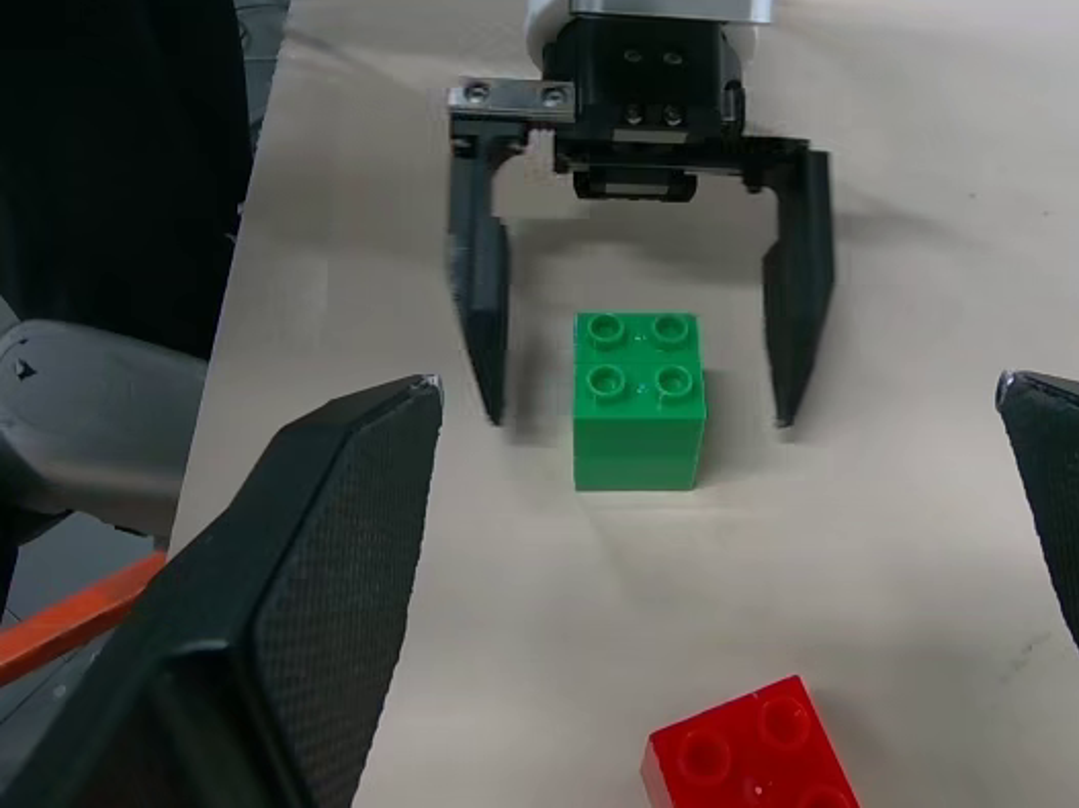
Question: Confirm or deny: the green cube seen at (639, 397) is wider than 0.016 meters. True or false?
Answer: true

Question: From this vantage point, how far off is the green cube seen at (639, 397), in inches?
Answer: 7 inches from the camera.

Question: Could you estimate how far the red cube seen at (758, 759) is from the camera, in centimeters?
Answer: It's roughly 14 centimeters from the lens.

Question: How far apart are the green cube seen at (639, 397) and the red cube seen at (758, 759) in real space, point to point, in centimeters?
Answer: Looks like 8 centimeters.

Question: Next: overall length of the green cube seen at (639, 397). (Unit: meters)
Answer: Roughly 0.05 meters.

